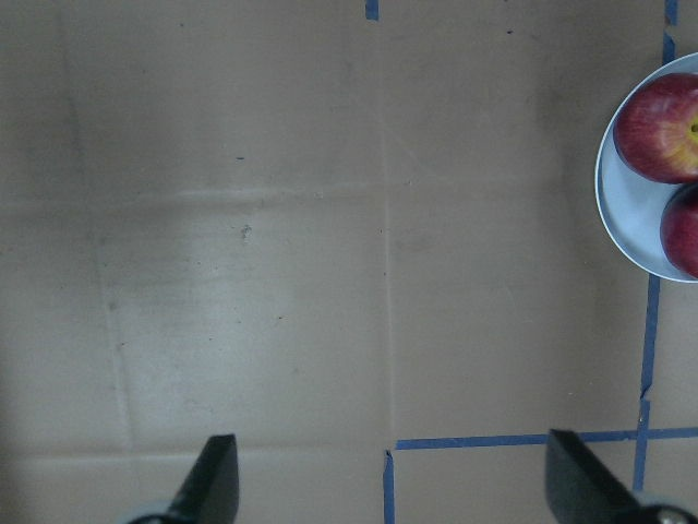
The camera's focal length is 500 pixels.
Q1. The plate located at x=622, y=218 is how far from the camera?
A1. Looks like 0.419 m.

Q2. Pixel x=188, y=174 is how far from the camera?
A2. Looks like 0.421 m.

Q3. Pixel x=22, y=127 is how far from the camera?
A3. Looks like 0.412 m.

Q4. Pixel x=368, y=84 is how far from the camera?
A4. Looks like 0.406 m.

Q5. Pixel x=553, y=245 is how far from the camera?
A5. Looks like 0.431 m.

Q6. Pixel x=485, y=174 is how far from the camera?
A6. Looks like 0.419 m.

